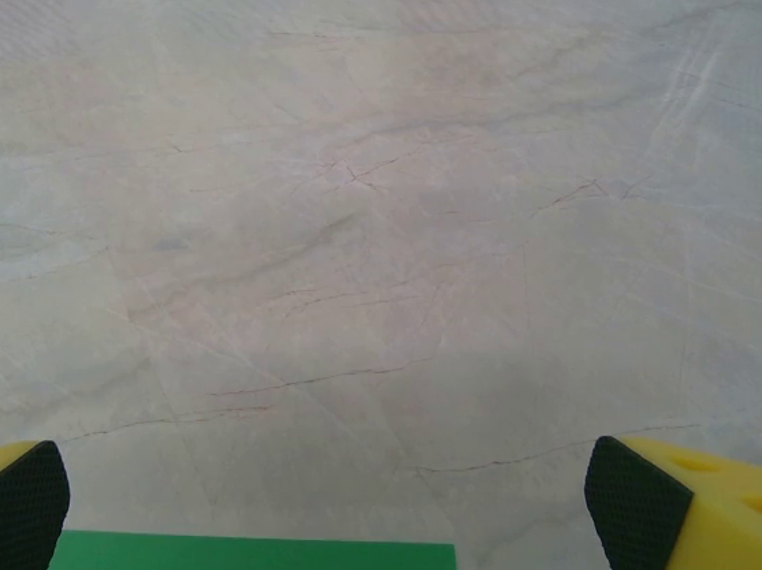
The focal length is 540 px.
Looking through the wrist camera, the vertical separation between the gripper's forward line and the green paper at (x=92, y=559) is 0.067 meters down.
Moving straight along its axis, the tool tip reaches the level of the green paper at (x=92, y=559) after 0.029 meters.
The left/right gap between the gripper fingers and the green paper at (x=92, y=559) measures 0.064 meters left.
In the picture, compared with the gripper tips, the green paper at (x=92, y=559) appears lower.
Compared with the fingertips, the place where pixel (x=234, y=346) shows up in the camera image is higher.
